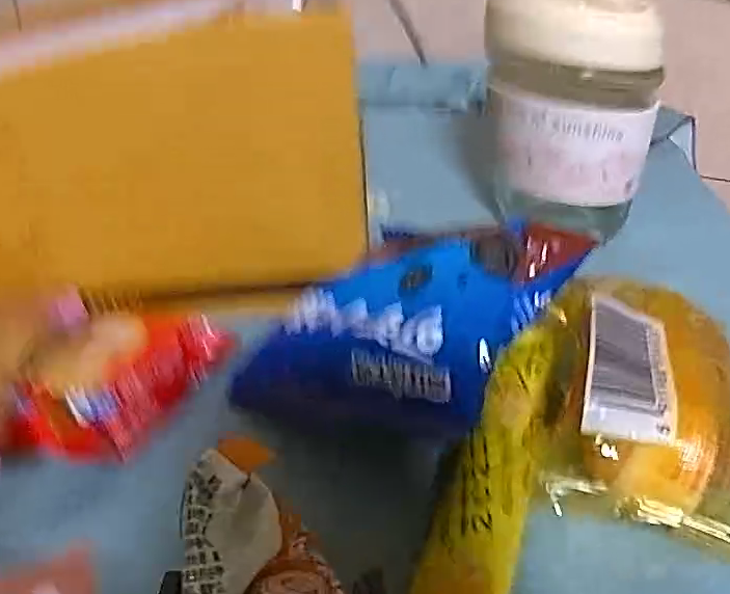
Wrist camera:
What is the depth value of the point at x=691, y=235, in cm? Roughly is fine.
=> roughly 31 cm
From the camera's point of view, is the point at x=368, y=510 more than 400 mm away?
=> no
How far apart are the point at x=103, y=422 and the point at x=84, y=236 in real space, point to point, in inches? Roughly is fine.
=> roughly 3 in
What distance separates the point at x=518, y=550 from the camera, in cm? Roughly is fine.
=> roughly 16 cm
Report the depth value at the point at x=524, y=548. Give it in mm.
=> roughly 159 mm
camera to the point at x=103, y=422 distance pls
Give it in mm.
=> roughly 180 mm
